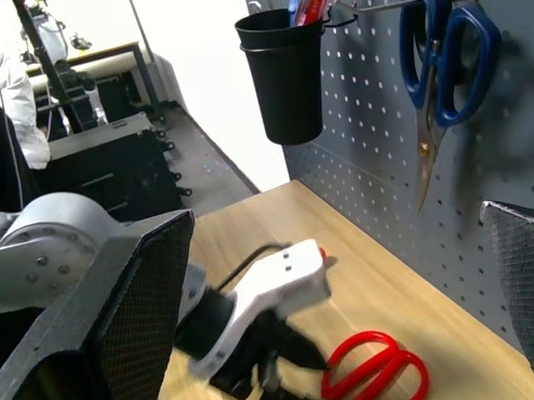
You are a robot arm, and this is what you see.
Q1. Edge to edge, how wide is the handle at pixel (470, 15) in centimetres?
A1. 3.2

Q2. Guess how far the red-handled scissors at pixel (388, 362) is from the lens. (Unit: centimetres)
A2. 38.3

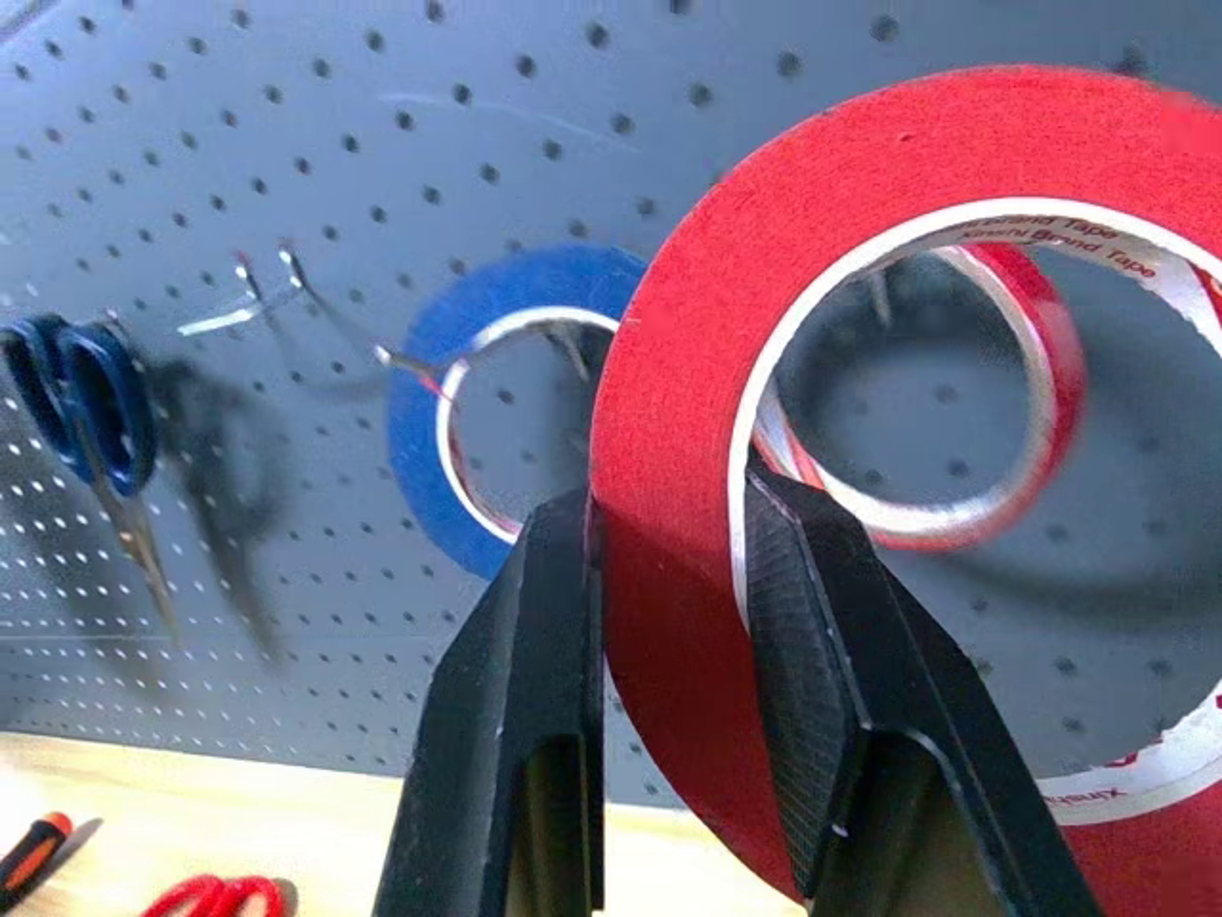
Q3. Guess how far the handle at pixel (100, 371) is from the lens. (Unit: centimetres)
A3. 32.3

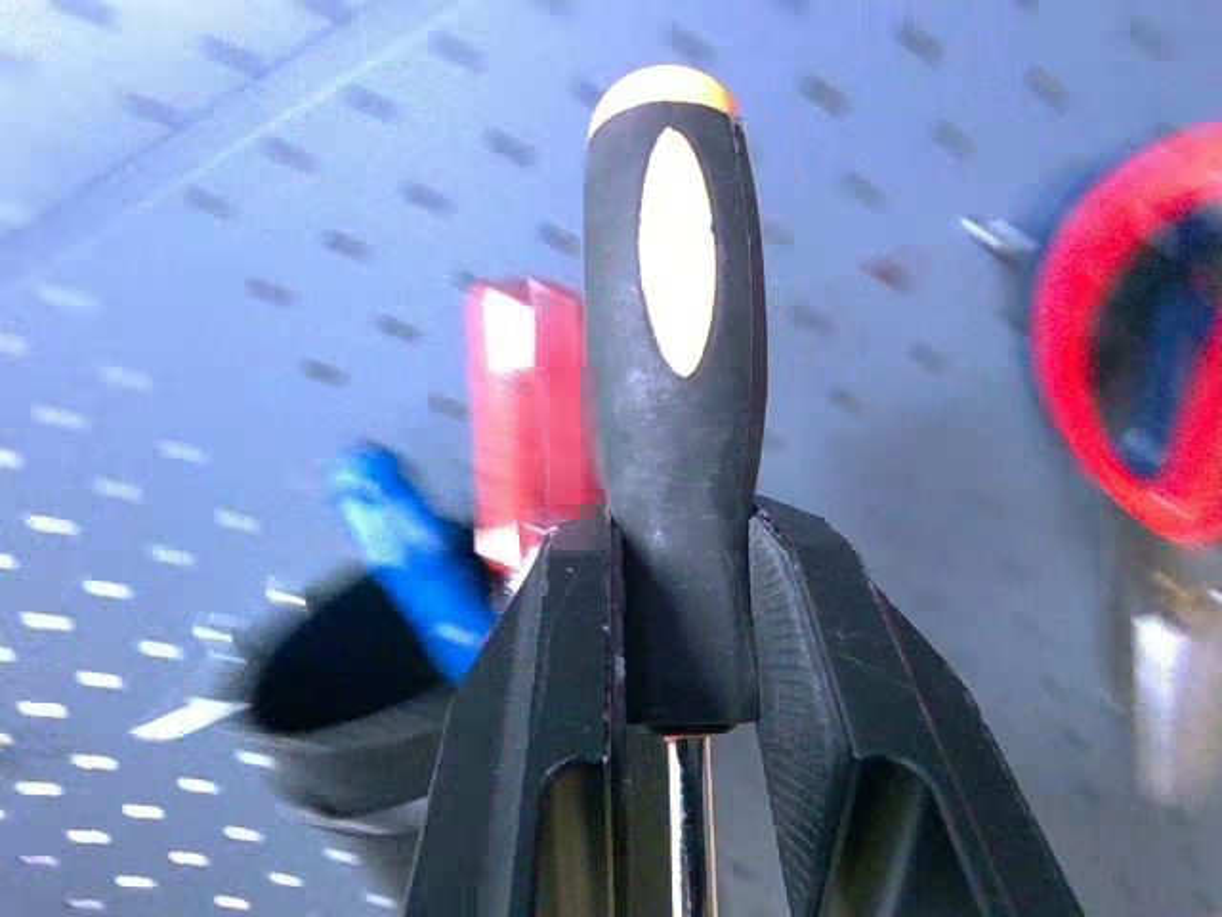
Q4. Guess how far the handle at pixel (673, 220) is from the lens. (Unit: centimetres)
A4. 9.3

